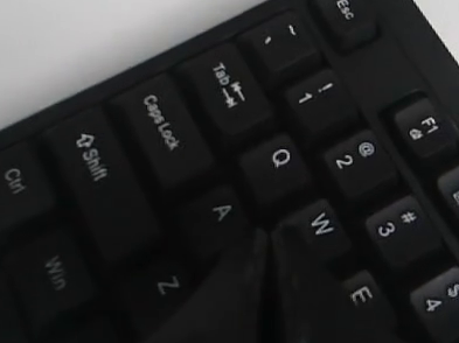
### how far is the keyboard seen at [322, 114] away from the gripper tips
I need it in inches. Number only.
1.9

